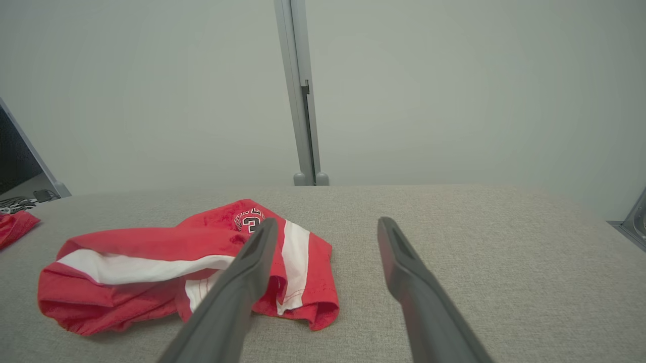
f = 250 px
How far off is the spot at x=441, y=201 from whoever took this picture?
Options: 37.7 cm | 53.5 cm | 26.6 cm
37.7 cm
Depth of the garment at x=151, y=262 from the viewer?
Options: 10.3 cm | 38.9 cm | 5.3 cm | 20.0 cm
20.0 cm
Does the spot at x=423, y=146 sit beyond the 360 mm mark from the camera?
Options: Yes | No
Yes
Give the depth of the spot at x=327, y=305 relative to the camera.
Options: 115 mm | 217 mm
217 mm
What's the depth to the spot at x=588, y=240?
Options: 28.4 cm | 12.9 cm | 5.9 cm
28.4 cm
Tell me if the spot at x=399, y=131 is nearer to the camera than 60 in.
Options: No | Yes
Yes
